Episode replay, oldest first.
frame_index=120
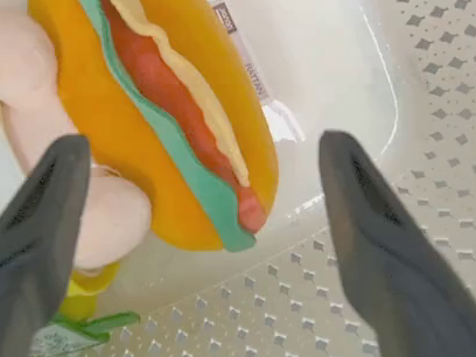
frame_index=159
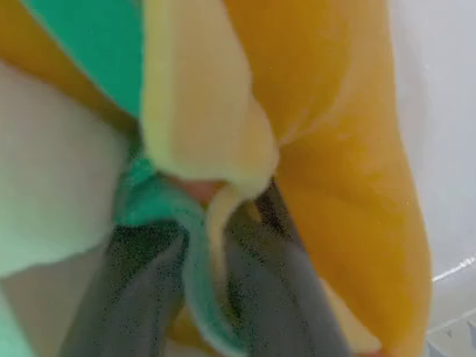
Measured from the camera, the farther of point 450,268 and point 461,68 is point 450,268.
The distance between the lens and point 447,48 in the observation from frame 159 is 12.4 centimetres.
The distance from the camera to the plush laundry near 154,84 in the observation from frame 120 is 19.4 centimetres.
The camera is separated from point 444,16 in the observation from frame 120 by 25.2 centimetres.
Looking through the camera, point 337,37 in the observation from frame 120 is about 29.0 centimetres away.
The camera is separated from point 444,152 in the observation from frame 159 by 13.8 centimetres.
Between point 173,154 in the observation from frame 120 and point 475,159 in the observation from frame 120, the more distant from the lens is point 475,159 in the observation from frame 120.
